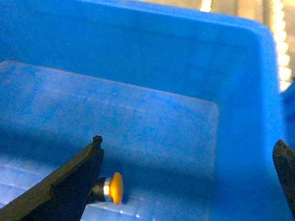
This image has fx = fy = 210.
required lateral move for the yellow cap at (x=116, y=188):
Left
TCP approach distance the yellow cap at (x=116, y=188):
0.080 m
